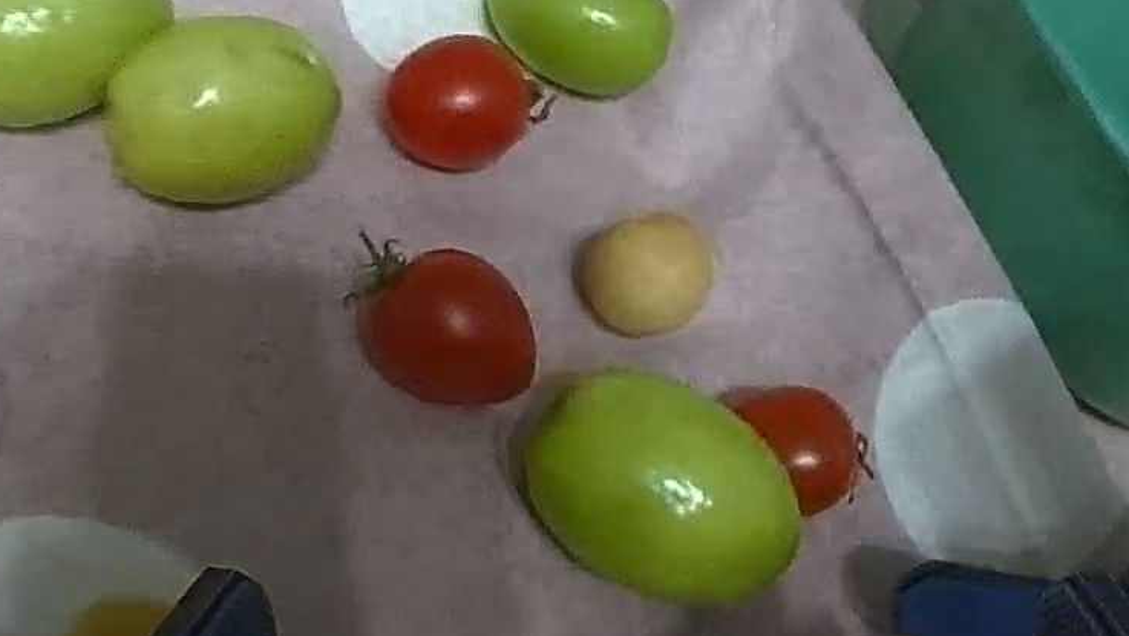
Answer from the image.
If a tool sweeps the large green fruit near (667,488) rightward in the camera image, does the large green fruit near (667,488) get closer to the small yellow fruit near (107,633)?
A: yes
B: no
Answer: B
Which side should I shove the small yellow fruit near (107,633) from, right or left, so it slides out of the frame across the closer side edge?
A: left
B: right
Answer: B
